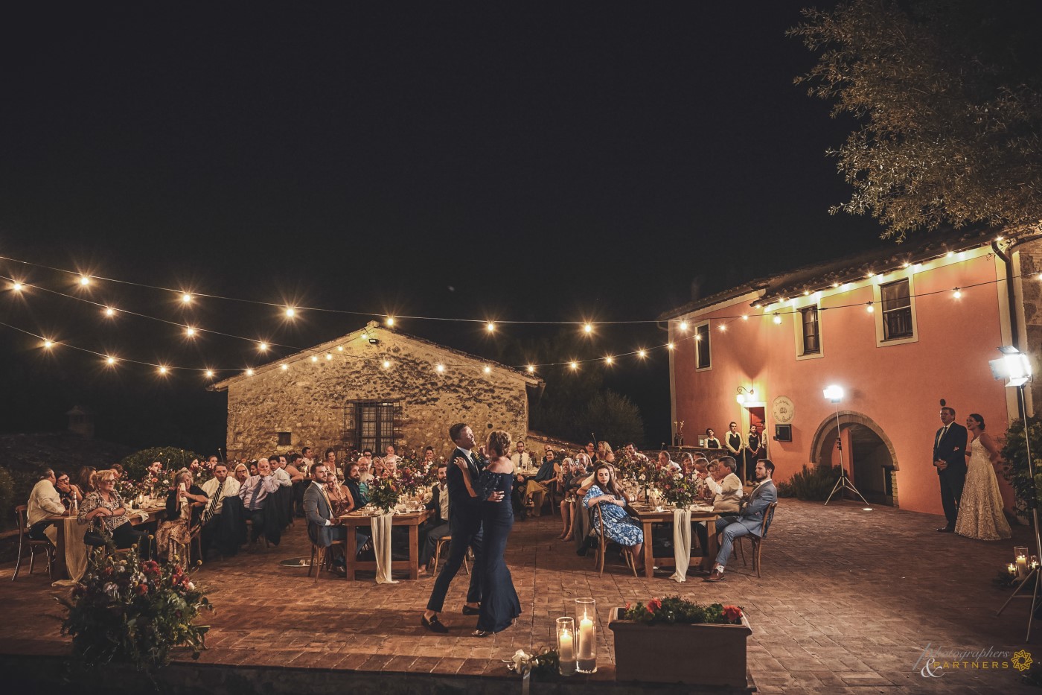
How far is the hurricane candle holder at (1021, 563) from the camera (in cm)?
592.2
